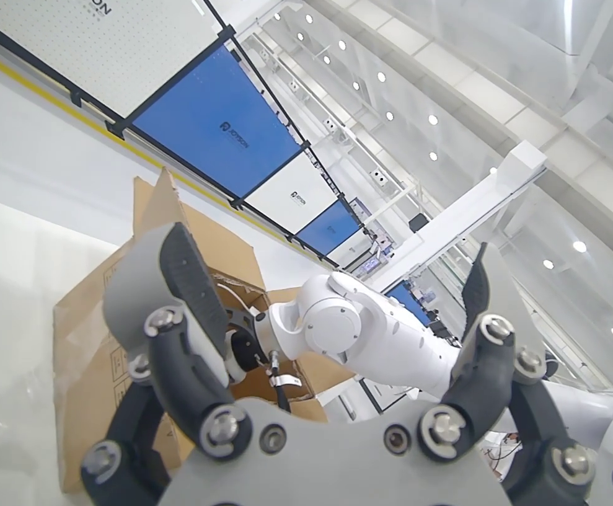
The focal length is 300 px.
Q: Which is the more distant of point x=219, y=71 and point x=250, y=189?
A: point x=250, y=189
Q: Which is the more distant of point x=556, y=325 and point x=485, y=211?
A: point x=556, y=325
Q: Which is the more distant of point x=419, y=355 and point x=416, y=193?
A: point x=416, y=193
